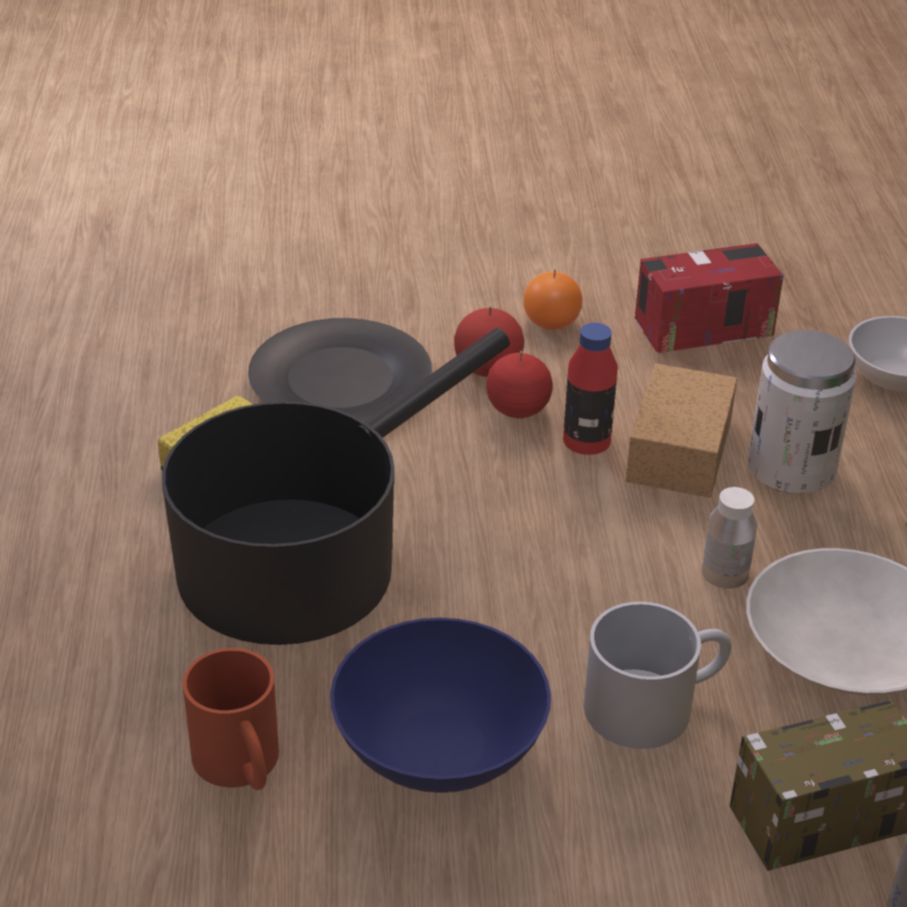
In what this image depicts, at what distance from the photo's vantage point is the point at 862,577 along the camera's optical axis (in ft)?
4.921

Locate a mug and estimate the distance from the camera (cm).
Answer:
(237,733), 128.4 cm

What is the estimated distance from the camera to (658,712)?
133.6 cm

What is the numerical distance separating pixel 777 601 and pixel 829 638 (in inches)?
2.14

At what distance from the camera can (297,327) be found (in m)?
1.806

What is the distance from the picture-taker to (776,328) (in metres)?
1.845

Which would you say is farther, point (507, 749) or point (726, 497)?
point (726, 497)

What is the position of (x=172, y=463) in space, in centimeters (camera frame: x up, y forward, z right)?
(-0.9, 147.2, -24.5)

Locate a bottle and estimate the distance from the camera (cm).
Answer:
[730,540], 147.8 cm

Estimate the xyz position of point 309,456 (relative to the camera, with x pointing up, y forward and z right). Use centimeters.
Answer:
(-0.3, 156.1, -13.3)

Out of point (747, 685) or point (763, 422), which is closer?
point (747, 685)

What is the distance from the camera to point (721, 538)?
1481mm

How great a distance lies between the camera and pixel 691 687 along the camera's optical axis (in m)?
1.347

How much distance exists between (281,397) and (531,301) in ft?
0.969

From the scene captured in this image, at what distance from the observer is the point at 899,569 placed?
148.8 cm

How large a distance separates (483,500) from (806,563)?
0.309 meters

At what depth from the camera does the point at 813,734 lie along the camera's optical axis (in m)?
1.267

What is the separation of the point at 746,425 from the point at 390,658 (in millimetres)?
512

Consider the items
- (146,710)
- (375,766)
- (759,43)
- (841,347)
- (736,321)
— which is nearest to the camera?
(375,766)
